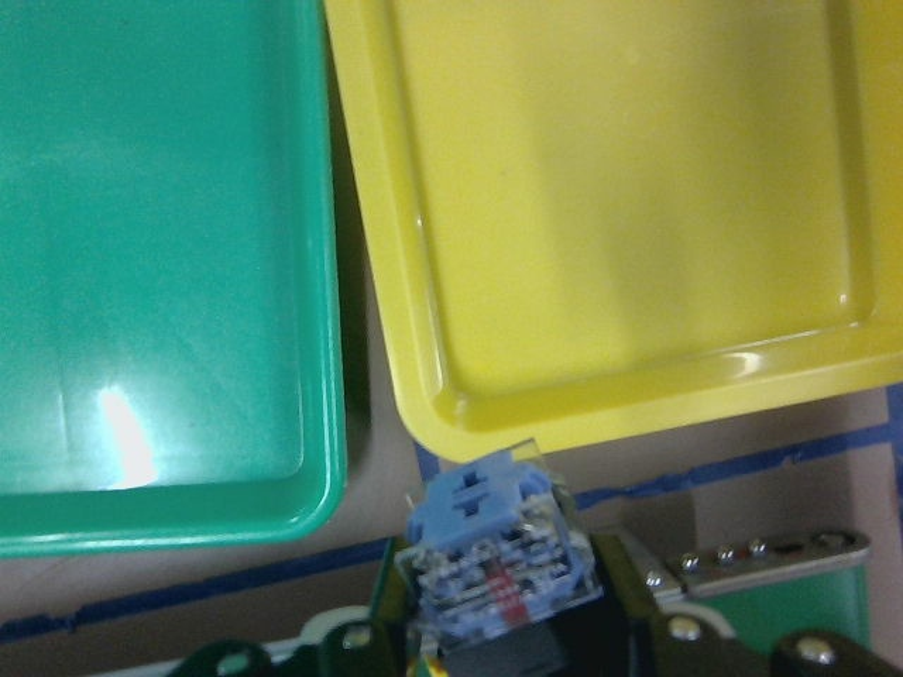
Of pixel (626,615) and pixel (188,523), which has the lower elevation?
Pixel (188,523).
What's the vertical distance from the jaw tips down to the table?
15.3 centimeters.
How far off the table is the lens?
30.5 centimeters.
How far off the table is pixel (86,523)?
2.0 centimeters.
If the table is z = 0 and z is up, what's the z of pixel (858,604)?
7.1 centimeters.
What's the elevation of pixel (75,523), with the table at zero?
1.9 centimeters.
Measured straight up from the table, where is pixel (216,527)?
2.4 centimeters.
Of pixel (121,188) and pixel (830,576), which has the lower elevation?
Pixel (121,188).
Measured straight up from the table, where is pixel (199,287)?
0.0 centimeters.
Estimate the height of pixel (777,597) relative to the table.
7.1 centimeters.
